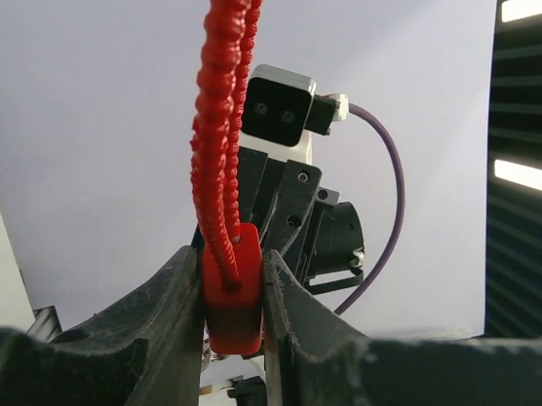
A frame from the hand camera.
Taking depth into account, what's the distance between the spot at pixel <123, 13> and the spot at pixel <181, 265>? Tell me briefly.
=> roughly 69.0cm
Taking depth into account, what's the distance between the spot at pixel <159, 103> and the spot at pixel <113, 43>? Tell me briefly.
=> roughly 12.2cm
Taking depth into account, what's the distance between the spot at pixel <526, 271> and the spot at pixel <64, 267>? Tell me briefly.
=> roughly 287.8cm
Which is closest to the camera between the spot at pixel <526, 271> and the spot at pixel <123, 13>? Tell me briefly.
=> The spot at pixel <123, 13> is nearer the lens.
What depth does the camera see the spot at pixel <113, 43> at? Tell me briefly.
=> 69.2cm, roughly.
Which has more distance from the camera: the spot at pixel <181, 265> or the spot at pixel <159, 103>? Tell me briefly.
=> It's the spot at pixel <159, 103>.
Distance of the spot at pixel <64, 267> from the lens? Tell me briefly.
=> Its depth is about 77.3cm.
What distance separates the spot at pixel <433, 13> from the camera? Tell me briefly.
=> The spot at pixel <433, 13> sits about 78.8cm away.
